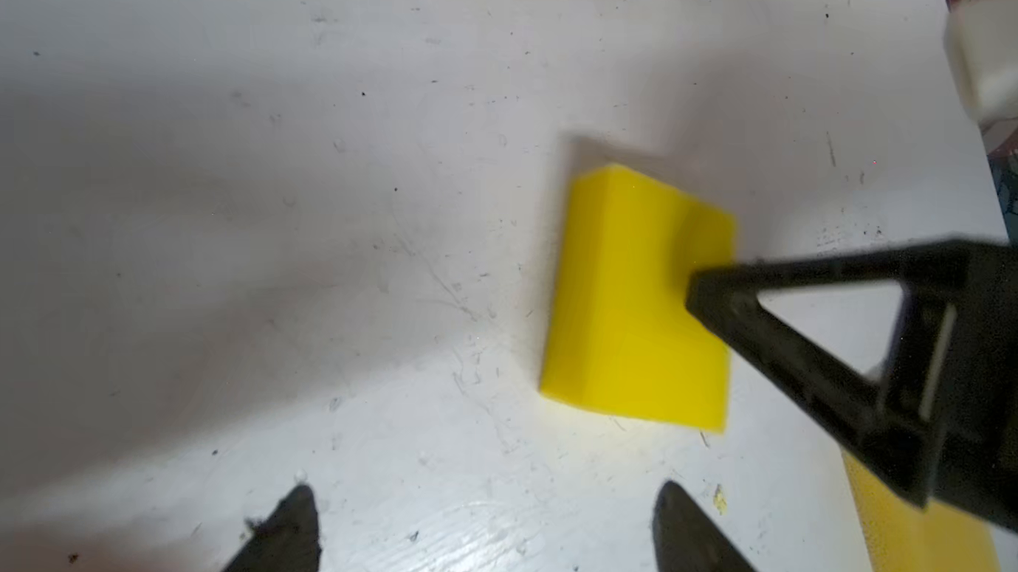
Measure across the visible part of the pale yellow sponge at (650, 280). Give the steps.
Physical size ~ 8.5 cm
Edge pixels: (630, 416), (665, 184)
Apparent size = sqrt((665 - 630)**2 + (416 - 184)**2) = 235 px
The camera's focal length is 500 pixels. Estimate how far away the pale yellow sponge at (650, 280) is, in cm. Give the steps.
Depth = focal length * physical size / apparent size = 500 * 8.5 / 235 = 18.1 cm
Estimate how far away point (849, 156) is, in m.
0.32
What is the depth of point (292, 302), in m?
0.16
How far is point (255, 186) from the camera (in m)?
0.16
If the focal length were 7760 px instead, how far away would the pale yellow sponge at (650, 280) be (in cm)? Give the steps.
Depth = focal length * physical size / apparent size = 7760 * 8.5 / 235 = 280.7 cm
